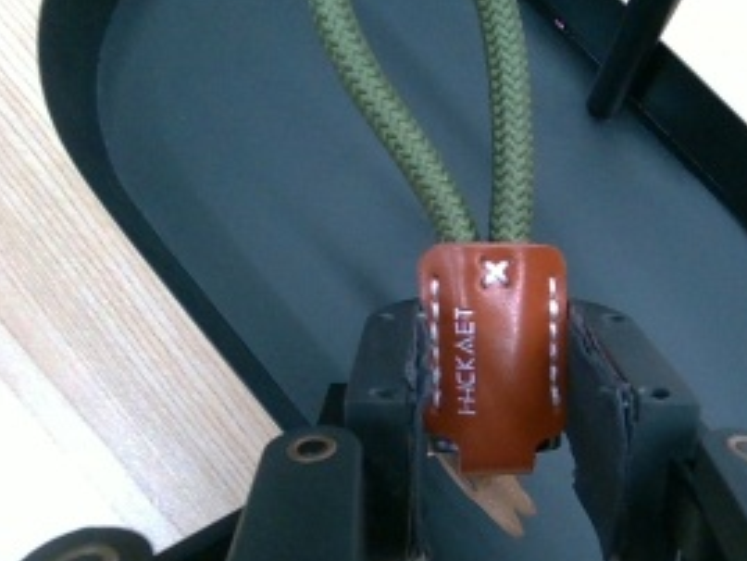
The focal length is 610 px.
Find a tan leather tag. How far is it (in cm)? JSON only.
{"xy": [490, 284], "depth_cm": 8.3}
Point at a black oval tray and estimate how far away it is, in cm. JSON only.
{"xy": [245, 181], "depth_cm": 20.0}
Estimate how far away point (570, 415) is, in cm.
8.8
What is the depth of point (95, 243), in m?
0.196
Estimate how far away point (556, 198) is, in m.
0.198
